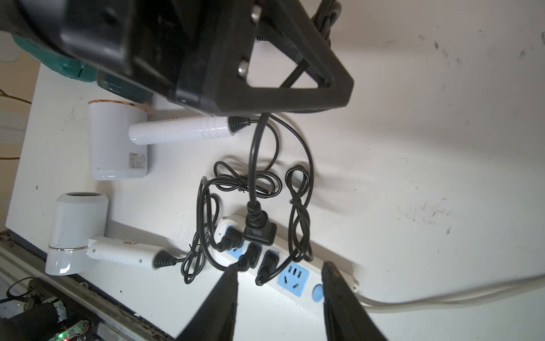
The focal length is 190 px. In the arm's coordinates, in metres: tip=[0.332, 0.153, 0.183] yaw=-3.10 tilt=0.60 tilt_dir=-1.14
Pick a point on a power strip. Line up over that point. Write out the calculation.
Power strip: pixel (298, 282)
Spot straight below the gripper: (309, 217)
Error right in the picture: about -0.012 m
Error up in the picture: about -0.071 m
Picture right, in the arm's axes = (cos(yaw), sin(yaw)) = (cos(-3.10), sin(-3.10)) = (-0.999, -0.042)
Picture up, in the arm's axes = (-sin(yaw), cos(yaw)) = (0.042, -0.999)
Move = error right * picture right + error up * picture up = -0.012 * (-0.999, -0.042) + (-0.071) * (0.042, -0.999) = (0.009, 0.071) m
New position = tip + move = (0.332, 0.153) + (0.009, 0.071) = (0.341, 0.224) m
Length of the move = sqrt(0.009^2 + 0.071^2) = 0.072 m
Lined up to begin with (within 0.02 m)? 0.072 >= 0.02, so no
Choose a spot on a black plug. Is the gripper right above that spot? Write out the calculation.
Black plug: pixel (269, 263)
Spot straight below the gripper: (309, 217)
Error right in the picture: about -0.045 m
Error up in the picture: about -0.048 m
Picture right, in the arm's axes = (cos(yaw), sin(yaw)) = (cos(-3.10), sin(-3.10)) = (-0.999, -0.042)
Picture up, in the arm's axes = (-sin(yaw), cos(yaw)) = (0.042, -0.999)
Move = error right * picture right + error up * picture up = -0.045 * (-0.999, -0.042) + (-0.048) * (0.042, -0.999) = (0.043, 0.050) m
New position = tip + move = (0.332, 0.153) + (0.043, 0.050) = (0.375, 0.203) m
Length of the move = sqrt(0.043^2 + 0.050^2) = 0.066 m
Lined up (within 0.02 m)? 0.066 >= 0.02, so no
